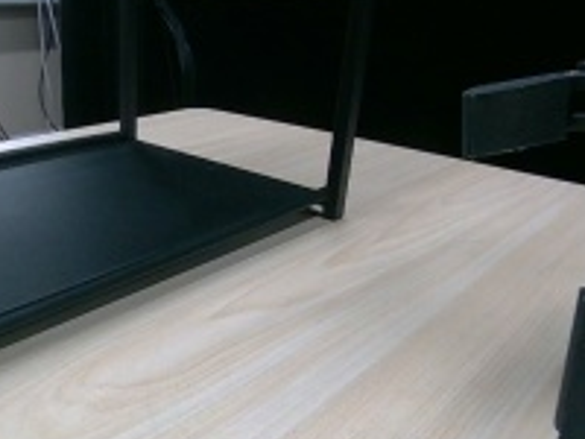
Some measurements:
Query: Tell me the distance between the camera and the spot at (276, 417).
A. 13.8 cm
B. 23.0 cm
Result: B
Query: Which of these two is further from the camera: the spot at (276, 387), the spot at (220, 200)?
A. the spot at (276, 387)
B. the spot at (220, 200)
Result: B
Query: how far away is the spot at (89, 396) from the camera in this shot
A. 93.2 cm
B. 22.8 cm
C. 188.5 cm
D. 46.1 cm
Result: B
